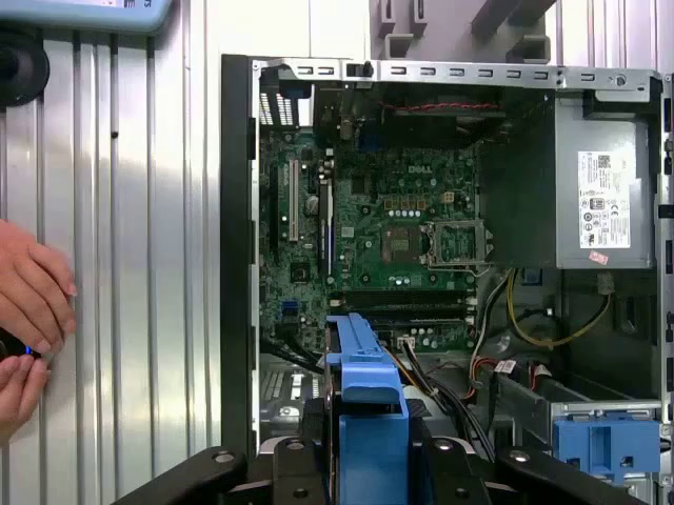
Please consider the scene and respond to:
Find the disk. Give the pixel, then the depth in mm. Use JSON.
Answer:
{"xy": [365, 422], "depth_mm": 126}

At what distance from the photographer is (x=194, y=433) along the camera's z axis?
465mm

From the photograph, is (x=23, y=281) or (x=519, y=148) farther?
(x=23, y=281)

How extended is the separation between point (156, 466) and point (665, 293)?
0.524 m

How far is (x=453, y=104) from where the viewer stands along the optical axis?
31.6 centimetres

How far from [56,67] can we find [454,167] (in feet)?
1.512

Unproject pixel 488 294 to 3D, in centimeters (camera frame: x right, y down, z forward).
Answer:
(17.6, 4.1, 47.9)

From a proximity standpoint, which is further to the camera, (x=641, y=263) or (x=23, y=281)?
(x=23, y=281)

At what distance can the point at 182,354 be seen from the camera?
465 mm

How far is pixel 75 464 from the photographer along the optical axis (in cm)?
45.7

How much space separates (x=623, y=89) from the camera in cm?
32.1

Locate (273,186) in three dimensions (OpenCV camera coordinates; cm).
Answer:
(-6.7, -7.8, 45.4)

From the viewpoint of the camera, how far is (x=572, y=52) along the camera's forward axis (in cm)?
49.1

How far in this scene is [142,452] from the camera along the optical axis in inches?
18.19

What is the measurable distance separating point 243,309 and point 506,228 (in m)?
0.271

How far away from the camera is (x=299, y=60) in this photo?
302mm

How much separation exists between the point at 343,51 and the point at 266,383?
37.6cm

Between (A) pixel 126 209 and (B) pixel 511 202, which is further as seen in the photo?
(A) pixel 126 209
